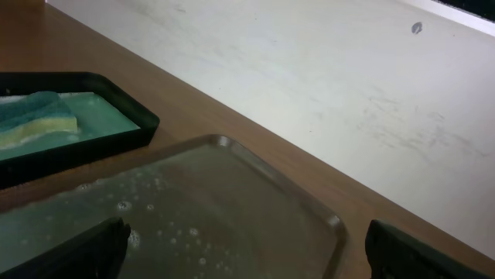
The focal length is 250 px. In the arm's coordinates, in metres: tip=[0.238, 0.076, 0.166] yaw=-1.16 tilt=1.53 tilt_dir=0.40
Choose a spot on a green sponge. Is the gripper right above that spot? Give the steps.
Green sponge: pixel (39, 115)
Spot straight below the gripper: below the image
Offset right in the image ≈ -0.237 m
Offset up in the image ≈ 0.234 m
Image right, in the arm's axes = (cos(yaw), sin(yaw)) = (cos(-1.16), sin(-1.16)) = (0.399, -0.917)
Image up, in the arm's axes = (-sin(yaw), cos(yaw)) = (0.917, 0.399)
Move = offset right × image right + offset up × image up = -0.237 × (0.399, -0.917) + 0.234 × (0.917, 0.399) = (0.120, 0.311) m
Goal = tip + move = (0.238, 0.076) + (0.120, 0.311) = (0.358, 0.387) m
Length of the move = √(0.120² + 0.311²) = 0.333 m
Lined up (within 0.02 m)? 0.333 ≥ 0.02, so no
